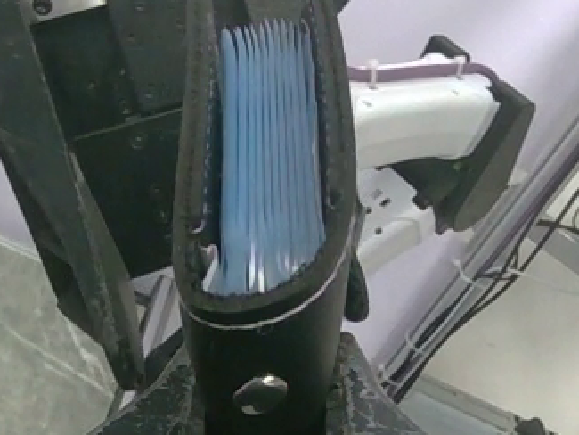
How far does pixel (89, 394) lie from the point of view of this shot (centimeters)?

69.7cm

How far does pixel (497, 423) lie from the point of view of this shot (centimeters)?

99.1cm

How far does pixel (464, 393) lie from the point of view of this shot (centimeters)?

101.9cm

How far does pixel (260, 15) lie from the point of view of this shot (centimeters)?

22.2cm

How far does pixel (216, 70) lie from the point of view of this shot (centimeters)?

11.2cm

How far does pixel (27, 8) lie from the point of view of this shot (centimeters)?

21.7cm

